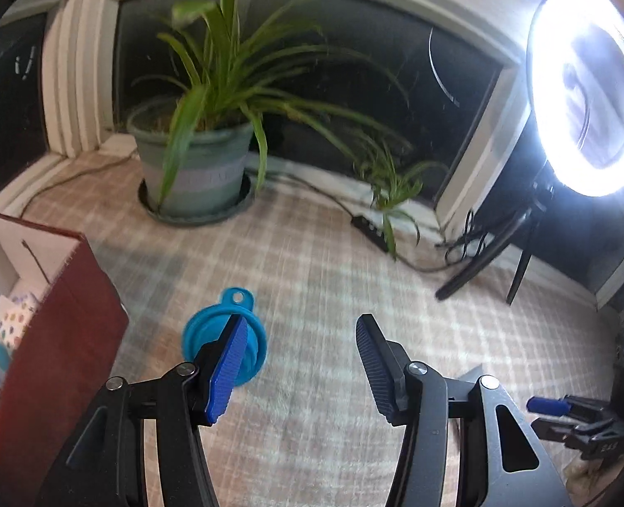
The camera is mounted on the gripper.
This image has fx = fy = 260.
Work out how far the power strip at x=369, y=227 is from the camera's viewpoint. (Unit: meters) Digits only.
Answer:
0.337
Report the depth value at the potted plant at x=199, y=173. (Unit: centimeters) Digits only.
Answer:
22.5
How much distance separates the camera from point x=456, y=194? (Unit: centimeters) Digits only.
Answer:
35.5
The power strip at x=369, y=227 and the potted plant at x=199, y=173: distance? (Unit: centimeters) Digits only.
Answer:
22.2
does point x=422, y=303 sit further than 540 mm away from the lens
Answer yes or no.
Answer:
No.
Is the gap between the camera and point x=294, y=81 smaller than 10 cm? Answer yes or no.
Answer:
No.
